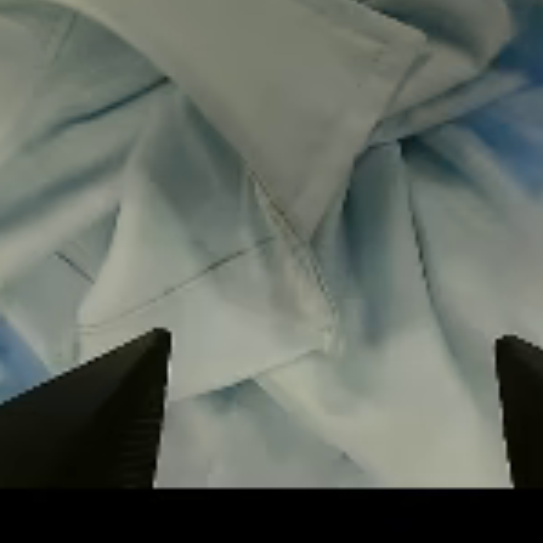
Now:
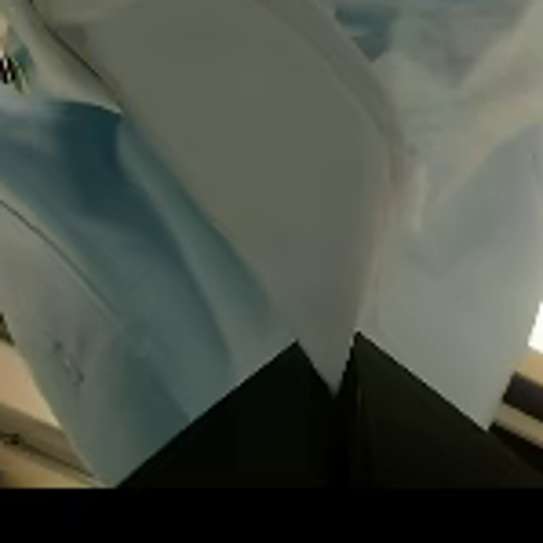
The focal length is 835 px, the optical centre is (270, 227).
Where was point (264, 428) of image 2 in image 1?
on the gripper
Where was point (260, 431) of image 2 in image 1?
on the gripper
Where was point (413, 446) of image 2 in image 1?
on the gripper
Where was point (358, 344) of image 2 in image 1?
on the gripper
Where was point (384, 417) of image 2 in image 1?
on the gripper
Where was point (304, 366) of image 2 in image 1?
on the gripper
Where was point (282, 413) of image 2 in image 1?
on the gripper
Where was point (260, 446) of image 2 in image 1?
on the gripper
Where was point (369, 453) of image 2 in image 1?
on the gripper
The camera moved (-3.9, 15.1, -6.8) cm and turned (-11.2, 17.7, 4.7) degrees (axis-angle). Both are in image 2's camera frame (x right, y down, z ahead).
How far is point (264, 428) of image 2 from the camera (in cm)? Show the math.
Match in image 1: it moves with the camera, so can't triangulate
Estimated depth ≈ 11.8 cm
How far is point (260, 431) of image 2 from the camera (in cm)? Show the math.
Match in image 1: it moves with the camera, so can't triangulate
Estimated depth ≈ 11.6 cm
